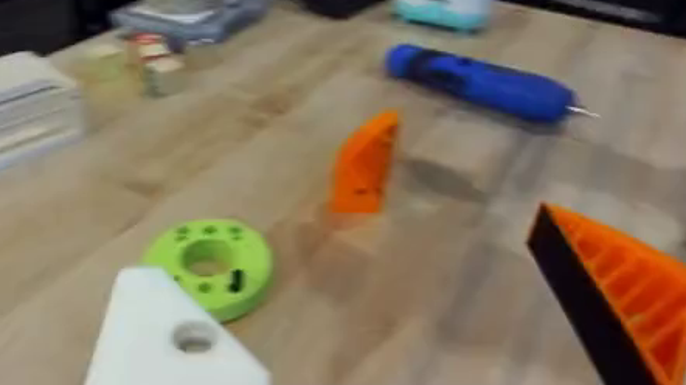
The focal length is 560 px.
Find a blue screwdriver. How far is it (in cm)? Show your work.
Position in the image: (483, 83)
Edge pixels: (385, 62), (590, 112)
Size in the image = √((590 − 385)² + (112 − 62)²) = 211 px
Actual size ≈ 22.5 cm
Depth = focal length × actual size / size in the image = 560 × 22.5 / 211 = 59.7 cm
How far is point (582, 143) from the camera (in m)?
0.560
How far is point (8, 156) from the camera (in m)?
0.500
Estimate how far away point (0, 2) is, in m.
3.366
